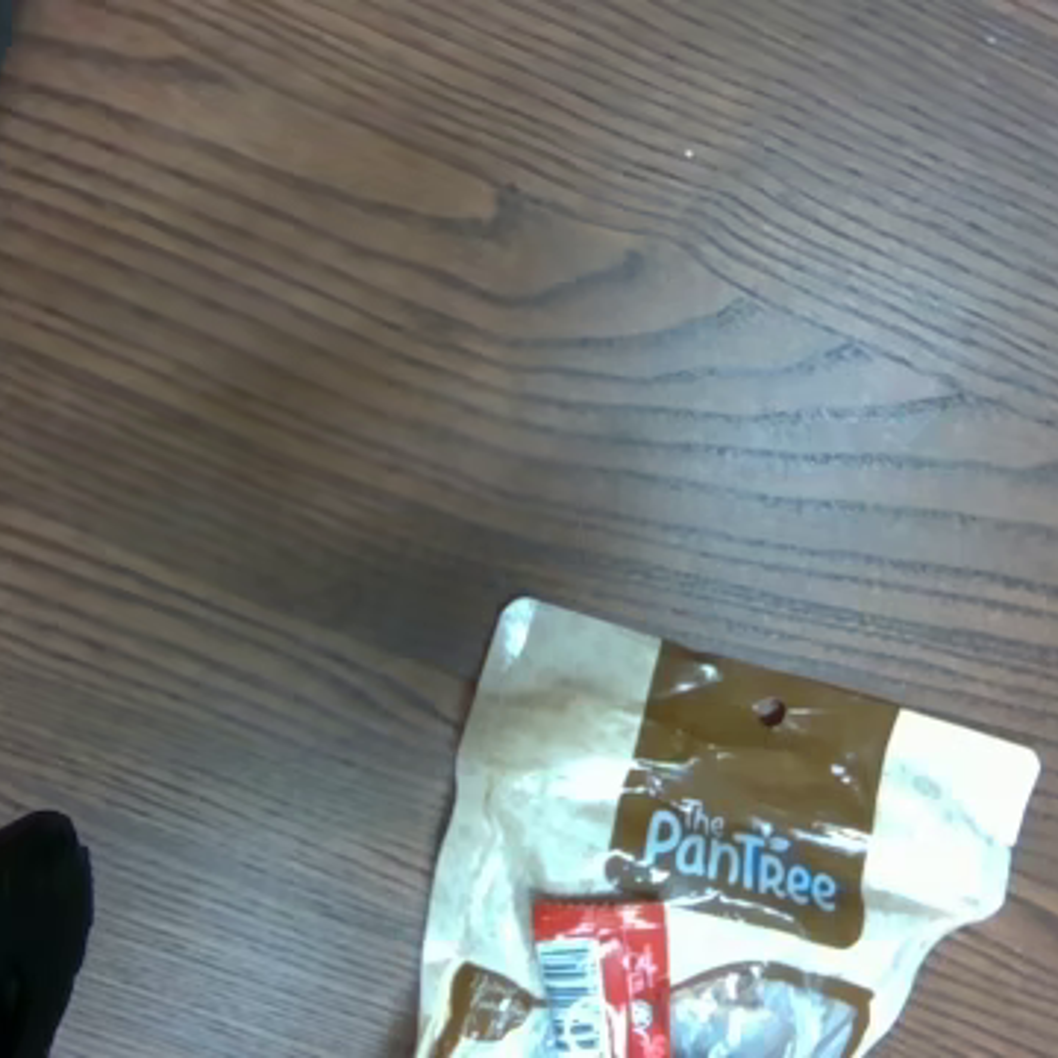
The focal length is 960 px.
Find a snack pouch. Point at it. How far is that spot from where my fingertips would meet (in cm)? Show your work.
Where the fingertips would meet: pixel (570, 869), depth: about 9.5 cm
Snack pouch: pixel (730, 836), depth: about 24.9 cm
Ahead = object depth - fingertip depth = 24.9 - 9.5 = 15.4 cm
Right of the fingertips: about 4.0 cm
Down from the fingertips: about 4.6 cm
Distance = sqrt(ahead^2 + right^2 + down^2) = sqrt(15.4^2 + 4.0^2 + 4.6^2) = 16.6 cm
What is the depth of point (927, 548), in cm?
26.0
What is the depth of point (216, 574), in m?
0.25
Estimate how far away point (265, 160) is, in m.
0.24
